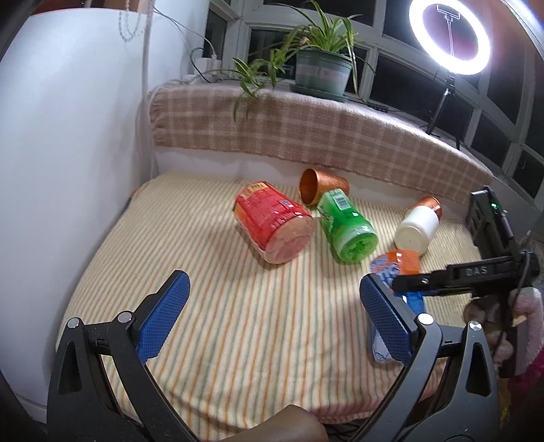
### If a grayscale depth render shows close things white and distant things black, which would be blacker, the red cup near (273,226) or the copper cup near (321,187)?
the copper cup

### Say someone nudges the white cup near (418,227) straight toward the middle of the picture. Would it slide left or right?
left

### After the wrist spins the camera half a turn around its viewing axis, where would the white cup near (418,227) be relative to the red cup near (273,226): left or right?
left

